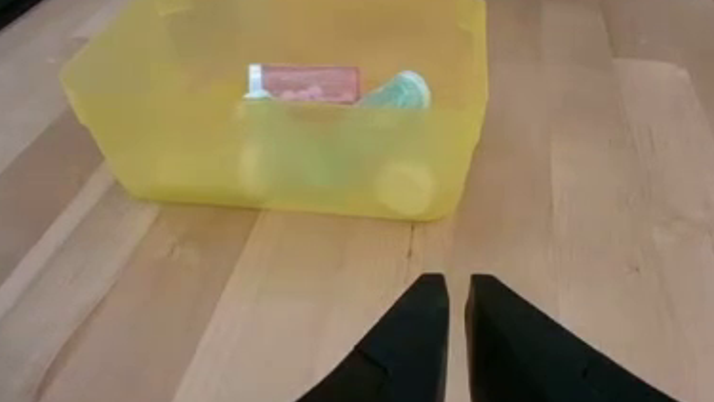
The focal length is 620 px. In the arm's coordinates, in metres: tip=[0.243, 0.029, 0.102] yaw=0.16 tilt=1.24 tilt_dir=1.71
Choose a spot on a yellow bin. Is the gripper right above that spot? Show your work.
Yellow bin: pixel (278, 117)
Going straight down, the gripper lands: below the picture
Offset right in the picture ≈ -0.059 m
Offset up in the picture ≈ 0.151 m
Picture right, in the arm's axes = (cos(yaw), sin(yaw)) = (cos(0.16), sin(0.16)) = (0.987, 0.159)
Picture up, in the arm's axes = (-sin(yaw), cos(yaw)) = (-0.159, 0.987)
Move = offset right × picture right + offset up × picture up = -0.059 × (0.987, 0.159) + 0.151 × (-0.159, 0.987) = (-0.082, 0.140) m
Goal = tip + move = (0.243, 0.029) + (-0.082, 0.140) = (0.161, 0.169) m
Distance to move = √((-0.082)² + 0.140²) = 0.162 m
Lined up (within 0.02 m)? 0.162 ≥ 0.02, so no
